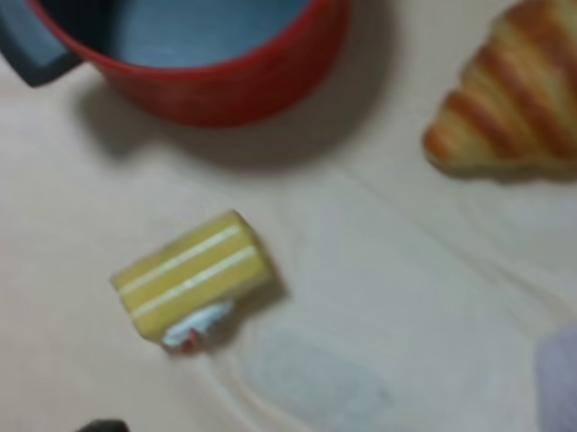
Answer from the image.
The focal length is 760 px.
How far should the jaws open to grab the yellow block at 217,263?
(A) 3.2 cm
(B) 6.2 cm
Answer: (A)
